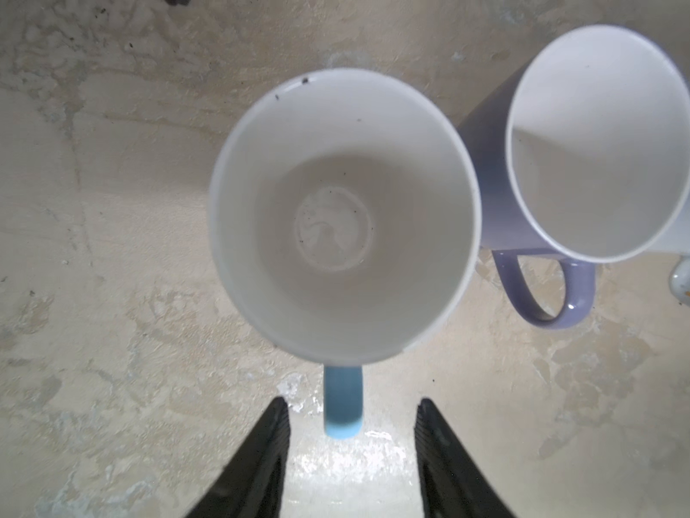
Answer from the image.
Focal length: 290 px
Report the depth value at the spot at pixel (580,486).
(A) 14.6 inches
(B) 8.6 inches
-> (B)
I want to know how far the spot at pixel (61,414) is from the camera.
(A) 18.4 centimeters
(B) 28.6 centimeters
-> (A)
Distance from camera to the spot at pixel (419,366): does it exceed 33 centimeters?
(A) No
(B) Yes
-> (A)
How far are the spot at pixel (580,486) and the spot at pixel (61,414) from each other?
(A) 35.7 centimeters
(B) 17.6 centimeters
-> (A)
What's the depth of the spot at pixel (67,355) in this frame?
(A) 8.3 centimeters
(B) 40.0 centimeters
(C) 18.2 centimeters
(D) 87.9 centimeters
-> (C)
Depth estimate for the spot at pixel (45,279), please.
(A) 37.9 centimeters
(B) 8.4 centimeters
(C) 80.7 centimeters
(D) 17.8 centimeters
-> (D)
